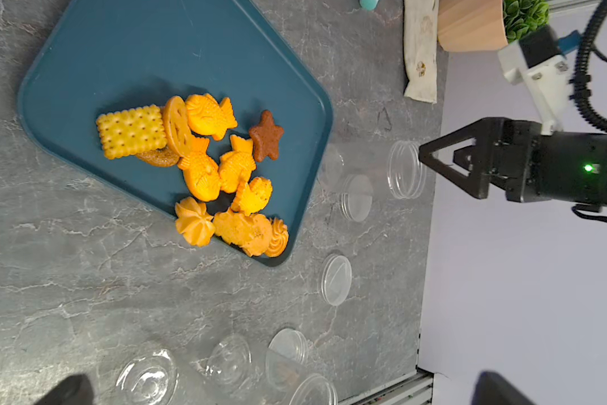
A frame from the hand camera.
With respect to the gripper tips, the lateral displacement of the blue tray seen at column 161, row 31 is 3.8 inches left.
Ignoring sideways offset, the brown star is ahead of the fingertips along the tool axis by 12.3 inches.
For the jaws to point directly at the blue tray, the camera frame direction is up.
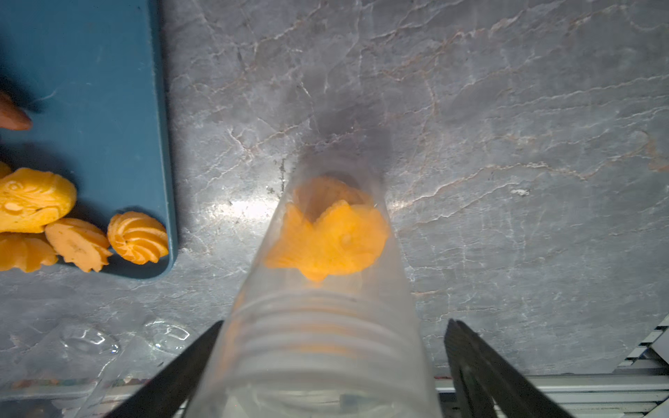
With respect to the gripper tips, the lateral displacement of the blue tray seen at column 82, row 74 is 5.5 inches left.
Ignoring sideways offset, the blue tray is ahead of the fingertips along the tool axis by 3.1 inches.
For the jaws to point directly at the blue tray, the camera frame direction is up.
